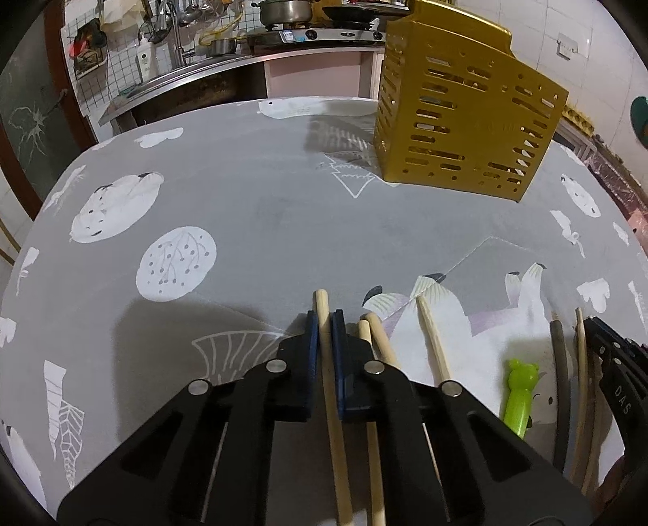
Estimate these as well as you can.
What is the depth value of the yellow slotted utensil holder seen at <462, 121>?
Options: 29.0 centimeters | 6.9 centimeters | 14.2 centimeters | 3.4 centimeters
14.2 centimeters
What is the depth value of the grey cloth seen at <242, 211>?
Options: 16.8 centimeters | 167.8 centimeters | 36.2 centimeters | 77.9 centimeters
16.8 centimeters
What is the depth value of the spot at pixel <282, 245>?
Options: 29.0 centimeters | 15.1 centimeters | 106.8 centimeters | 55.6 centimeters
15.1 centimeters
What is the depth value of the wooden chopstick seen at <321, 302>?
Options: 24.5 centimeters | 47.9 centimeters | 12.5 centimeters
12.5 centimeters
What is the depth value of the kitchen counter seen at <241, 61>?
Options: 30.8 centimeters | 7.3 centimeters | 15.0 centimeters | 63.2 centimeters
63.2 centimeters
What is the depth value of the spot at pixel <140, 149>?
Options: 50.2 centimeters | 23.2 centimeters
23.2 centimeters
